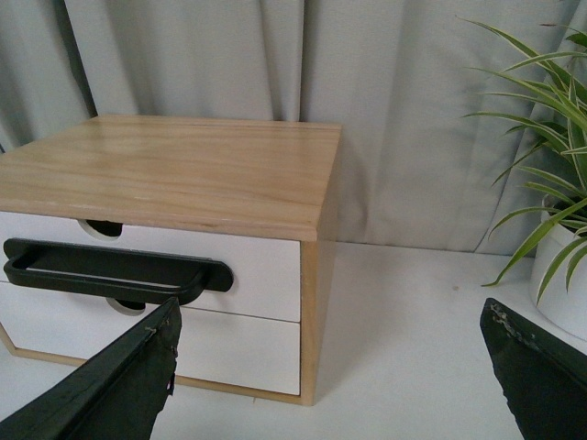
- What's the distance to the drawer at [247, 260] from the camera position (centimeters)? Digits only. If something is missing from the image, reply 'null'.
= 27.5
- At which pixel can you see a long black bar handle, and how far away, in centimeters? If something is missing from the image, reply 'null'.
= [110, 270], 29.2 cm
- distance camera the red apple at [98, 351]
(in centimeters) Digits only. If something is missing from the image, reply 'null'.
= null
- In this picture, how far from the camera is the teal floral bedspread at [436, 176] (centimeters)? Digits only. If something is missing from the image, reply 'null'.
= null
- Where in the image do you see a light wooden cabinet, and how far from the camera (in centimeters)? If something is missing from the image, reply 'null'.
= [182, 169], 34.7 cm
